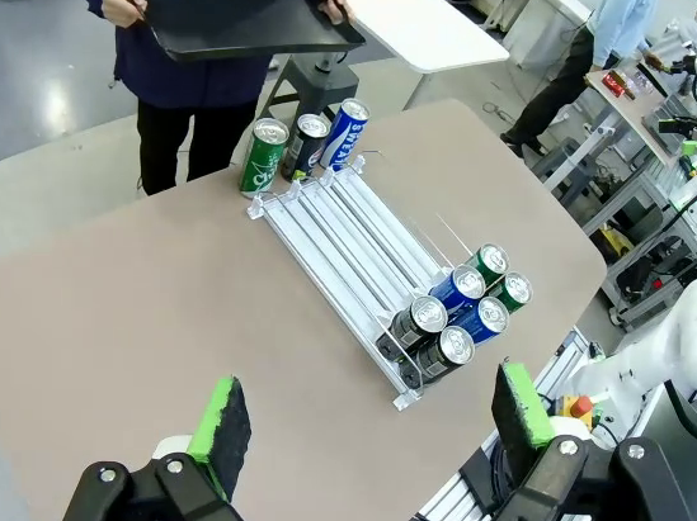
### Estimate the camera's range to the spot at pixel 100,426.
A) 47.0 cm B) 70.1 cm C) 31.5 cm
A)

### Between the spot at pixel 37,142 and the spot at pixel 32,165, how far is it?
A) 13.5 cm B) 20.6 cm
A)

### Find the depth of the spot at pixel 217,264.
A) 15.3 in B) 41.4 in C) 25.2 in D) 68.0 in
C)

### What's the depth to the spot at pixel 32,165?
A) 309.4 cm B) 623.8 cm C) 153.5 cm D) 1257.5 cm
C)

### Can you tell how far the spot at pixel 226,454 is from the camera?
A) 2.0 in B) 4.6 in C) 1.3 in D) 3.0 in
B)

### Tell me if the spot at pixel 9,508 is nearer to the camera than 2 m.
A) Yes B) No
A)

